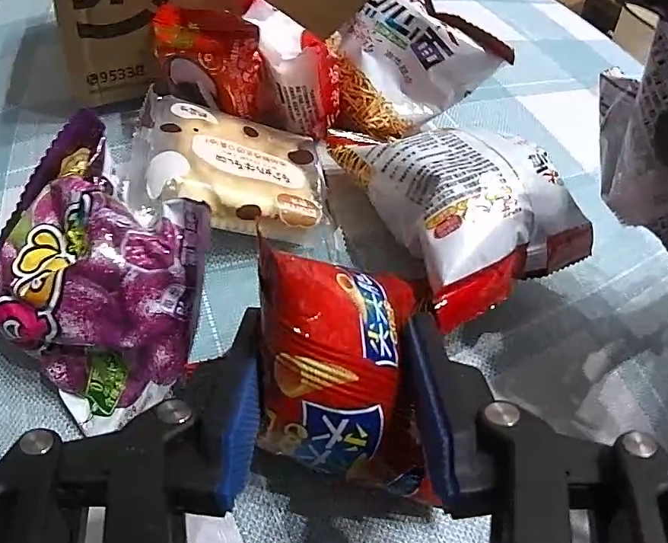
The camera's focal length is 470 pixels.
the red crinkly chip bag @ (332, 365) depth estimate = 10.1 cm
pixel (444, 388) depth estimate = 8.9 cm
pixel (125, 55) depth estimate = 20.7 cm
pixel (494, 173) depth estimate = 15.1 cm
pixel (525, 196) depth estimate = 15.1 cm
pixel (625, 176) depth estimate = 13.2 cm
